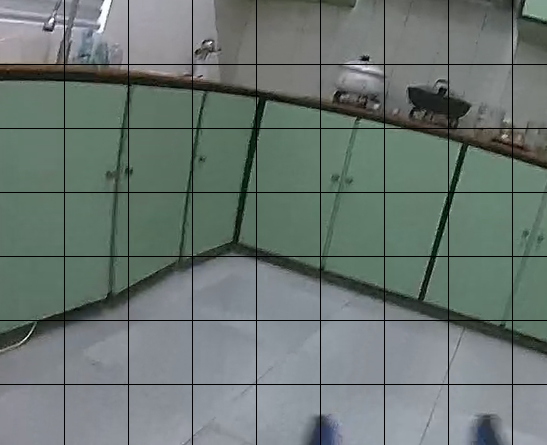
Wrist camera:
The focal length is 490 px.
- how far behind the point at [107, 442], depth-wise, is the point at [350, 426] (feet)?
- 0.6 feet
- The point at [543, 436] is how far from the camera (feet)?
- 4.0 feet
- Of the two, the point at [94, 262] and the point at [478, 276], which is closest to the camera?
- the point at [94, 262]
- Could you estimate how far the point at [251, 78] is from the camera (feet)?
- 9.6 feet
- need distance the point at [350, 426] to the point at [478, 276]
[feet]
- 3.3 feet
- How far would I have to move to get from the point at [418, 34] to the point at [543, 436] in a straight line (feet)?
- 6.8 feet
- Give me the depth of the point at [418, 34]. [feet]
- 7.9 feet
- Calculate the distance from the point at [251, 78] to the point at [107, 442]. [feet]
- 7.7 feet
